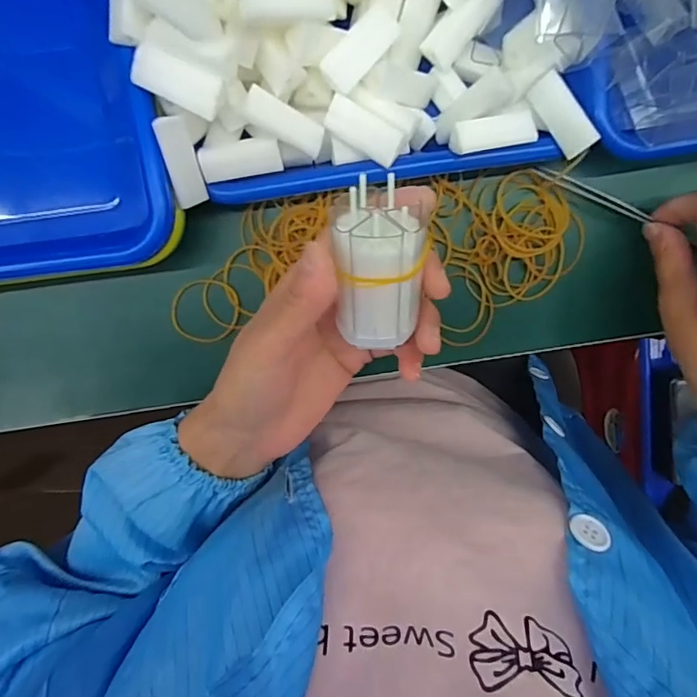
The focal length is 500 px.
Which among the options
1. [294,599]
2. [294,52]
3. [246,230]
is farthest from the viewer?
[246,230]

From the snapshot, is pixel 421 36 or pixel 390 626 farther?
pixel 421 36

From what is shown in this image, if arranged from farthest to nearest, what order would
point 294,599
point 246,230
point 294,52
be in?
point 246,230 > point 294,52 > point 294,599

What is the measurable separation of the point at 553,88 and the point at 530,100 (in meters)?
0.014

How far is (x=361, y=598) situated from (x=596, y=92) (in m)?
0.293

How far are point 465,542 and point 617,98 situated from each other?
0.276 metres

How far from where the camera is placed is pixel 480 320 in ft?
1.097

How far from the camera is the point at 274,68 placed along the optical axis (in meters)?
0.260

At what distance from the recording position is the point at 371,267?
0.202 m

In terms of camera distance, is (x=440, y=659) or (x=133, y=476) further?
(x=133, y=476)

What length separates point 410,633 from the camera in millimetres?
211

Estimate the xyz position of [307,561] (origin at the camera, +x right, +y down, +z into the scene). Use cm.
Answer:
(-1.8, 9.6, 22.7)

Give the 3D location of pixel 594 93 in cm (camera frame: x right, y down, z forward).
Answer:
(13.8, -14.2, 28.0)

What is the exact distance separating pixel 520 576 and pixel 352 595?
78 millimetres

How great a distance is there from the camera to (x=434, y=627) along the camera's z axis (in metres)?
0.214

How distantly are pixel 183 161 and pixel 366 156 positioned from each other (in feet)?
0.334

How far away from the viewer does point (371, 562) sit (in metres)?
0.235

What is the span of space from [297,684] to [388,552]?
0.071m

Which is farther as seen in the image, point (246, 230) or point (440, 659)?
point (246, 230)

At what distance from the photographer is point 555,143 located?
0.288 metres

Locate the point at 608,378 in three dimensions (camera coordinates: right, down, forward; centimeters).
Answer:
(34.3, 3.9, 66.1)

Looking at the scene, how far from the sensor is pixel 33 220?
0.962 ft

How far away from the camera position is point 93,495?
0.933 ft
